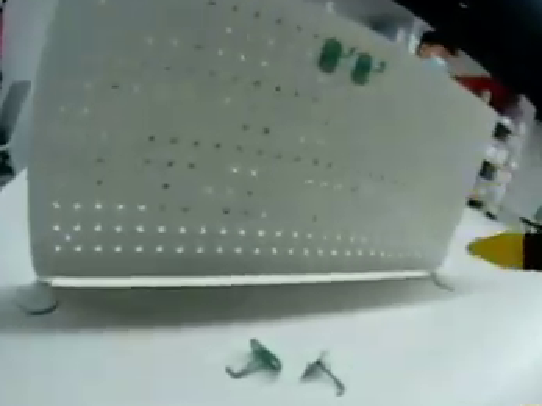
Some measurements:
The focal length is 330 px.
Input: From where the camera sits, does the surface at x=322, y=383 lie nearer than the surface at x=514, y=116? (Y/N)
Output: Y
Input: Work out whether the surface at x=322, y=19 or the surface at x=71, y=313 is the more distant one.
Output: surface at x=322, y=19
Input: If I'm looking through this camera, how far away is the surface at x=210, y=277? (in m)
Output: 0.423
Input: Judging from the image, how far is the surface at x=461, y=352 from the surface at x=514, y=116? (in m)
Output: 4.762
Input: Estimate the camera's range to the surface at x=461, y=352. (in m)
Output: 0.369
Input: How far does the camera sit from the surface at x=363, y=49? (in m)
Output: 0.386
Input: Please determine how far apart the surface at x=322, y=383 and the surface at x=322, y=19 are. (in m)
Output: 0.404
